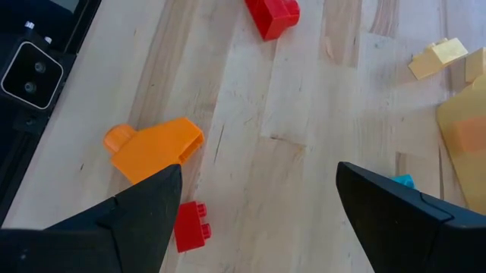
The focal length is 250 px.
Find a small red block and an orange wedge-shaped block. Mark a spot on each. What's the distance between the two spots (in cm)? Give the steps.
Small red block: at (191, 230), depth ≈ 17.5 cm
Orange wedge-shaped block: at (146, 150), depth ≈ 18.7 cm
Offset in the image plane ≈ 6.7 cm
Depth offset = 18.7 - 17.5 = 1.2 cm
Straight-line distance = √(offset in the image plane² + depth offset²) = √(6.7² + 1.2²) = 6.8 cm
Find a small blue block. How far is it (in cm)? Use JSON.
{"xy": [407, 178], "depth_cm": 20.8}
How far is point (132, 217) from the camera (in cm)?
6.6
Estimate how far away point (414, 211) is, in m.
0.065
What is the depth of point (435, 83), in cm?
25.9
